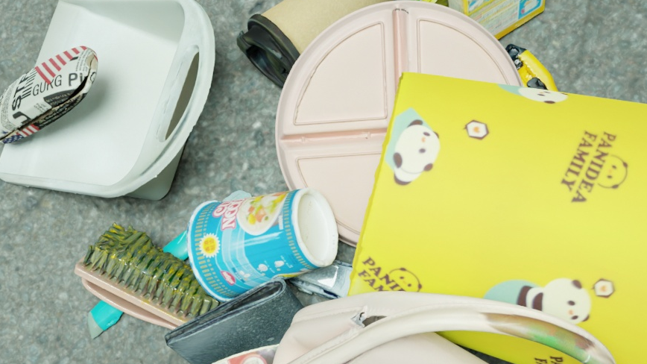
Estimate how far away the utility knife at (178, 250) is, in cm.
69.1
